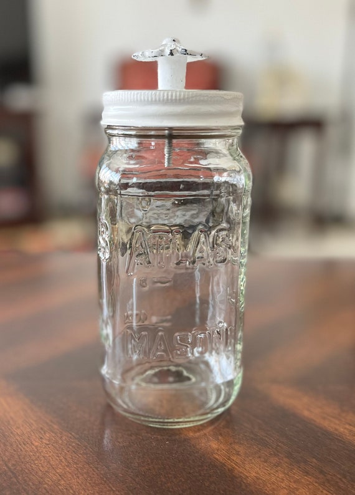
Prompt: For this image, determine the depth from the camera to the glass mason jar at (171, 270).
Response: 44.7cm.

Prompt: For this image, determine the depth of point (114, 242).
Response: 44.2cm.

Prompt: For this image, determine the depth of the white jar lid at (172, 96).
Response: 37.8cm.

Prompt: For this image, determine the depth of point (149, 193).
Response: 43.3cm.

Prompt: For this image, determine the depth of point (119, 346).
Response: 46.0cm.

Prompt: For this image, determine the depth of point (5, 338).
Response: 51.6cm.

